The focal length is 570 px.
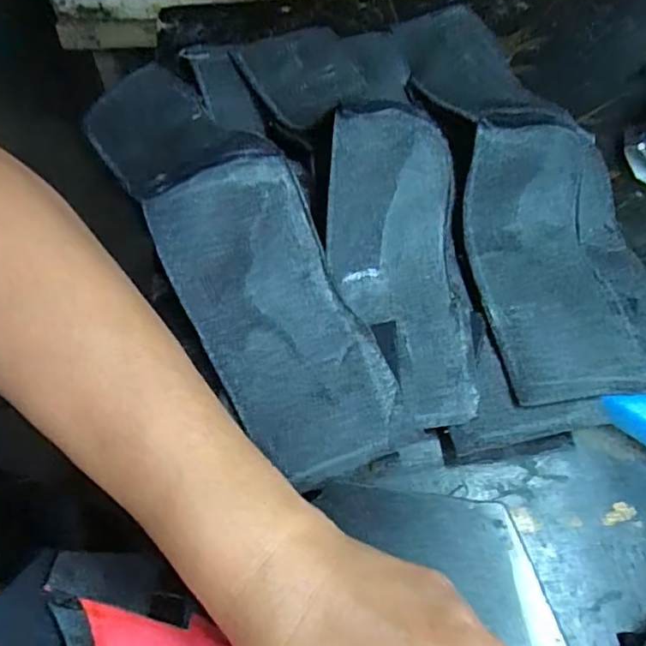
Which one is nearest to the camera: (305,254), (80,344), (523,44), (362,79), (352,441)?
(80,344)

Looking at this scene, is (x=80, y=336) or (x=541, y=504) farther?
(x=541, y=504)

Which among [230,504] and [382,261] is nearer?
[230,504]

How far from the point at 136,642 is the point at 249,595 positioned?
0.225ft

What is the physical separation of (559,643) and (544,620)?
1.1 centimetres

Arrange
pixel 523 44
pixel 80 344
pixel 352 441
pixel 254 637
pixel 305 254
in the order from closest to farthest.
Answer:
pixel 254 637
pixel 80 344
pixel 352 441
pixel 305 254
pixel 523 44

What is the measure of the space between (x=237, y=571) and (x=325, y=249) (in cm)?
20.7

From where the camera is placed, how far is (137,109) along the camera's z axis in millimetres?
455

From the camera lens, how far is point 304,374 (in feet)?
1.087

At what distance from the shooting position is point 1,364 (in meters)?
0.226

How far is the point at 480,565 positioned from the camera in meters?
0.284

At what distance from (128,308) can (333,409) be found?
13.1 cm

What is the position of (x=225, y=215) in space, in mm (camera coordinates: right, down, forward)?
(-58, -64, 342)

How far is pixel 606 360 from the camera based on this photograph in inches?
12.95

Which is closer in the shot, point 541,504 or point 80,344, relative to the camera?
point 80,344

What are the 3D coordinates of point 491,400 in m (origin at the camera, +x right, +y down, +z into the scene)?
(0.098, 0.045, 0.330)

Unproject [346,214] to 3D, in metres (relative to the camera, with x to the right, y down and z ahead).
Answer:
(0.015, -0.067, 0.353)

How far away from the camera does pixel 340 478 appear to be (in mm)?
299

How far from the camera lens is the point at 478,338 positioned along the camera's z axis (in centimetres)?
34.9

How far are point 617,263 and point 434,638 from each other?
293 millimetres

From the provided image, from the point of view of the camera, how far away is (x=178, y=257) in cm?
33.7

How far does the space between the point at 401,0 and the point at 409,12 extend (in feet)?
0.060

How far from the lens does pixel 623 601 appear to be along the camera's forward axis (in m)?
0.294
